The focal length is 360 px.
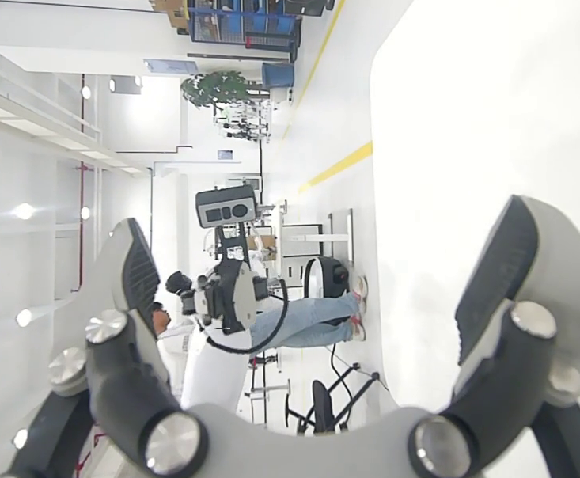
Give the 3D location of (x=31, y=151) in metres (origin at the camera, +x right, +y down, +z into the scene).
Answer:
(-4.214, -1.486, 5.905)

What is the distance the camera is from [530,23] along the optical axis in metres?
0.264

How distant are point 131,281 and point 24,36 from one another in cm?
609.4

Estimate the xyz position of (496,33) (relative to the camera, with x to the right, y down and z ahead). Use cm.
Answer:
(20.0, -19.9, 30.4)

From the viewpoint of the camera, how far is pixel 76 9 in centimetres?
448.9

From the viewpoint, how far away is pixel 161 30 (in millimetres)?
4660

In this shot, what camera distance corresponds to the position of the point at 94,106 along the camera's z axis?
680.2cm

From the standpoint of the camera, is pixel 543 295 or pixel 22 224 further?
pixel 22 224

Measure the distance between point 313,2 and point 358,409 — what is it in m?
3.871

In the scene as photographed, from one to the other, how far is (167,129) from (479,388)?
7672 mm

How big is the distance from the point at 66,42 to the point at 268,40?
2653 millimetres

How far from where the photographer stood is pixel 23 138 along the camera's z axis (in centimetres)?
565.6

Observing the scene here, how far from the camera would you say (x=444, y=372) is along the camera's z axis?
0.427 metres

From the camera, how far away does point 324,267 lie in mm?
3079

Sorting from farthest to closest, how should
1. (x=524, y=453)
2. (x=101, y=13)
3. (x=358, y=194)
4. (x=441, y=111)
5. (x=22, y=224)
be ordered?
1. (x=22, y=224)
2. (x=101, y=13)
3. (x=358, y=194)
4. (x=441, y=111)
5. (x=524, y=453)

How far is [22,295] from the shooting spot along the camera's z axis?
5.659 m

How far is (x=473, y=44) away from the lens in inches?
13.26

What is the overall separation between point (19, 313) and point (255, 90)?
484.5 centimetres

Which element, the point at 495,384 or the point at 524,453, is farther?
the point at 524,453

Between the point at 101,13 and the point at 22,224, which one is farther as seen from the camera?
the point at 22,224

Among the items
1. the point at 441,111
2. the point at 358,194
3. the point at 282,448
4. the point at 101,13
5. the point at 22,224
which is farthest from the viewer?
the point at 22,224

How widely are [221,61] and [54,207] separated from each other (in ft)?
12.677

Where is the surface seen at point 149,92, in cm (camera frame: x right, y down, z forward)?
(-274.0, -292.1, 678.9)
